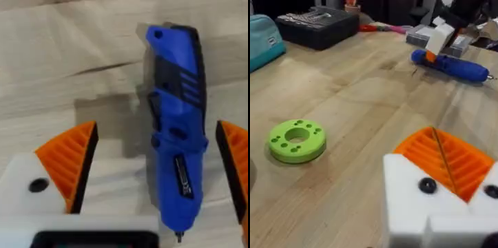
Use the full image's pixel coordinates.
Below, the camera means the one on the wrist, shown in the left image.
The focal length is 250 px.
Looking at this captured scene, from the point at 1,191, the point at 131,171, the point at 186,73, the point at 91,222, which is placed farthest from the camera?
the point at 131,171

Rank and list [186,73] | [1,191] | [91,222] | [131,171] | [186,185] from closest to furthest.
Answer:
[91,222] → [1,191] → [186,73] → [186,185] → [131,171]

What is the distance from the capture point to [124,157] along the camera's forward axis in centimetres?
27.3

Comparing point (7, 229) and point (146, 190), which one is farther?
point (146, 190)

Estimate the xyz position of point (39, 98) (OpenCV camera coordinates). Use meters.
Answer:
(-0.079, -0.025, 0.251)

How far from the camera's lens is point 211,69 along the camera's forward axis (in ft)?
0.795

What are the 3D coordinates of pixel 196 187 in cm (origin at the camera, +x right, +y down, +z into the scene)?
(7.1, 6.3, 24.2)

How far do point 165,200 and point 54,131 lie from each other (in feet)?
0.430

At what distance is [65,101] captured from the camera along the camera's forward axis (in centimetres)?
25.2

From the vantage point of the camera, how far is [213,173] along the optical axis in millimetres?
281

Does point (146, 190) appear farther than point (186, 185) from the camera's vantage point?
Yes

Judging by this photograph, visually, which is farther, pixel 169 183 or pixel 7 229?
pixel 169 183

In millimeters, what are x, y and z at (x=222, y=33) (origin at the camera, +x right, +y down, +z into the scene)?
(95, -87, 231)

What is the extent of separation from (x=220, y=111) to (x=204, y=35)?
0.260 feet

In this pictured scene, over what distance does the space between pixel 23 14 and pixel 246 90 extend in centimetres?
22.3

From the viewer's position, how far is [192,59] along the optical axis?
20.7cm

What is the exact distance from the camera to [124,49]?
236 mm

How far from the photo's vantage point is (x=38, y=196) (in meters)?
0.151

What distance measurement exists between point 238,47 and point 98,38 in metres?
0.135

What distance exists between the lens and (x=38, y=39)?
0.764 feet

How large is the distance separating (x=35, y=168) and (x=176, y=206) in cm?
14.3

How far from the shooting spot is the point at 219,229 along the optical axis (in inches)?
12.14

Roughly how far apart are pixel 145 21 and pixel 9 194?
0.574 ft
